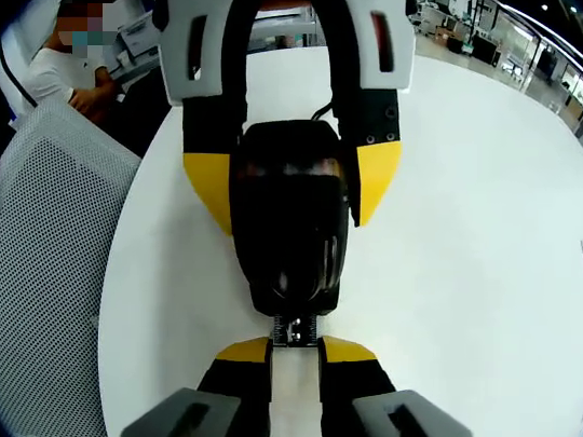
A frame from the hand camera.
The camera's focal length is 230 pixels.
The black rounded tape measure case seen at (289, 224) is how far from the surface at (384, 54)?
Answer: 74 millimetres
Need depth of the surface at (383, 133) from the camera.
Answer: 82 millimetres
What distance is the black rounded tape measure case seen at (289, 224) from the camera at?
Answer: 79 millimetres
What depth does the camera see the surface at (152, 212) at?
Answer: 178 millimetres
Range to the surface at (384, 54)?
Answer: 64 millimetres
